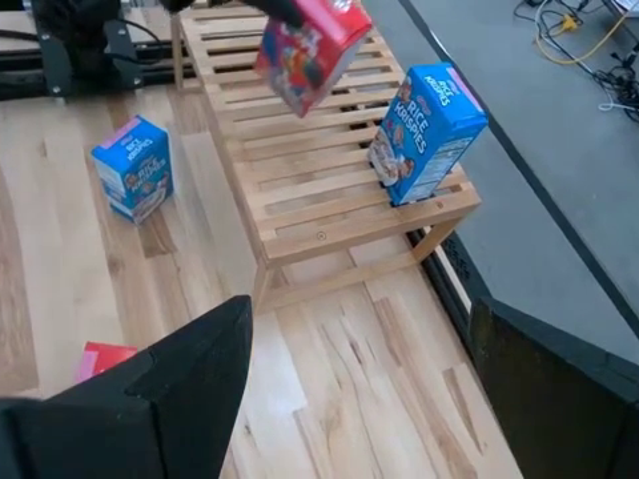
From the lens, the red box at (312,48) is about 36.3 centimetres away.
The point at (241,127) appears at a camera distance of 46.3 centimetres.
From the look of it, the point at (495,177) is 188.7 centimetres from the camera.
Weighing the point at (545,417) against the point at (510,242) for camera distance, the nearer is the point at (545,417).
Looking through the camera, the point at (55,125) is about 60.6 centimetres away.
Between the point at (238,226) and the point at (567,390), the object deeper in the scene is the point at (238,226).
The point at (495,177) and the red box at (312,48) sit about 171.8 centimetres from each other.
